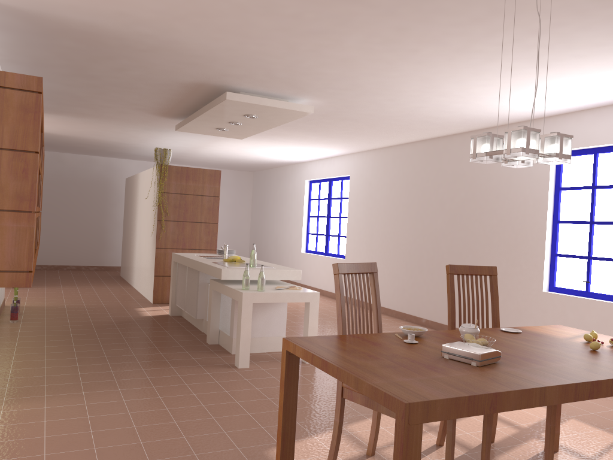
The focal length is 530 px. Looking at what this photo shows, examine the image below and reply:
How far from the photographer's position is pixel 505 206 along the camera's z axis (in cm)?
591

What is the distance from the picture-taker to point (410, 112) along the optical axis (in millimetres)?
5623

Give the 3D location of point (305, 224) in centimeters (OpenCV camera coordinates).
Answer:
(-3, -10, 1054)

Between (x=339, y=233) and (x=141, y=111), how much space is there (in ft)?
13.9

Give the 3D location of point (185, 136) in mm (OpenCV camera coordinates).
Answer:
(-1850, -1427, 8140)

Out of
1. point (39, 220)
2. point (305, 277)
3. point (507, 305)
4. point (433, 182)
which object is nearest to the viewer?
point (39, 220)

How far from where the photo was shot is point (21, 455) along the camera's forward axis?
268cm

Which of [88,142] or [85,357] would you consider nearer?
[85,357]

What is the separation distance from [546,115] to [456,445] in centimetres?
368

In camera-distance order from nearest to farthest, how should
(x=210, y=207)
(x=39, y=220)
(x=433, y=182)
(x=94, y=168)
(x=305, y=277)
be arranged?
(x=39, y=220) < (x=433, y=182) < (x=210, y=207) < (x=305, y=277) < (x=94, y=168)

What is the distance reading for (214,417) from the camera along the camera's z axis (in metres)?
3.35

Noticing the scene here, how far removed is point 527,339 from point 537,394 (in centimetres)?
89

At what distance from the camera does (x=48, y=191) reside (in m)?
11.2

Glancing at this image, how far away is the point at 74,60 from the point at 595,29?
3843 mm

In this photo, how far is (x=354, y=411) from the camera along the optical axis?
11.8ft

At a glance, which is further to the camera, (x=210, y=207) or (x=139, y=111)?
(x=210, y=207)

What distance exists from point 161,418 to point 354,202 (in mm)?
5996

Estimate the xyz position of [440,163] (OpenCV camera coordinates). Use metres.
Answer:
(1.75, -0.86, 6.91)

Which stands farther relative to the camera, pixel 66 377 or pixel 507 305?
pixel 507 305

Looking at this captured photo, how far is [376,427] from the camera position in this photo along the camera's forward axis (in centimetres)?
288

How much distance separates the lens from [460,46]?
3.55 m

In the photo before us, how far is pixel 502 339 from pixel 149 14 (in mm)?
2783

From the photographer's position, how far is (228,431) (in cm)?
314
